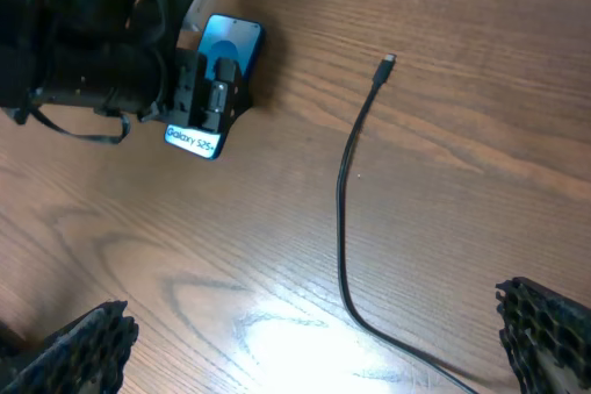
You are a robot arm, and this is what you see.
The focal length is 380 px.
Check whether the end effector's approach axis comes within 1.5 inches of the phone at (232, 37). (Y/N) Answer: N
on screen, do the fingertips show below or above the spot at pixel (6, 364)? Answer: above
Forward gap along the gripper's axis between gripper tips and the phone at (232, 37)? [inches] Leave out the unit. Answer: 14.3
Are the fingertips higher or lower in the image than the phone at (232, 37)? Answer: lower
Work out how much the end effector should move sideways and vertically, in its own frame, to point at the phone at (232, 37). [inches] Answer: left: 3.0 / up: 1.8
